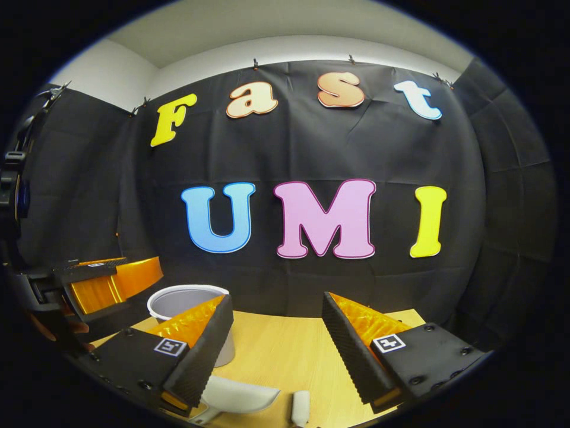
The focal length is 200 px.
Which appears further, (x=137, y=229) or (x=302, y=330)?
(x=137, y=229)

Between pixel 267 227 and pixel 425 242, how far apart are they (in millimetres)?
619

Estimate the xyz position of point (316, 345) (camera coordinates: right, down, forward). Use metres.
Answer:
(0.105, 0.448, 0.441)

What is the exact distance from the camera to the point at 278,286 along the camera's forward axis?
69.0cm

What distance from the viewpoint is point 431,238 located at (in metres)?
0.570

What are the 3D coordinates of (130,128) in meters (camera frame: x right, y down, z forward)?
(-0.937, -0.618, 0.772)

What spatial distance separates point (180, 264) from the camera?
76.5cm

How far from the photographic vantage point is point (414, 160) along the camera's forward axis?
586mm

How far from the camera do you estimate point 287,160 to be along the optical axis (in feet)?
2.203

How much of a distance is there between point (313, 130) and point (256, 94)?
33.7cm

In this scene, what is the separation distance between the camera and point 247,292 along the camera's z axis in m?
0.713

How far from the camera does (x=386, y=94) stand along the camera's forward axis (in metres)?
0.591

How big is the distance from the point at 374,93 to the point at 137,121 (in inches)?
51.74

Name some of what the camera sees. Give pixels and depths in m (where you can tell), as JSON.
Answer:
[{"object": "white dustpan", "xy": [240, 397]}, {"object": "broom", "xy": [300, 406]}, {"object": "desktop", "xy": [275, 351], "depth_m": 0.421}]

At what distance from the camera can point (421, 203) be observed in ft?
1.897

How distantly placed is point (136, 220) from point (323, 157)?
978mm
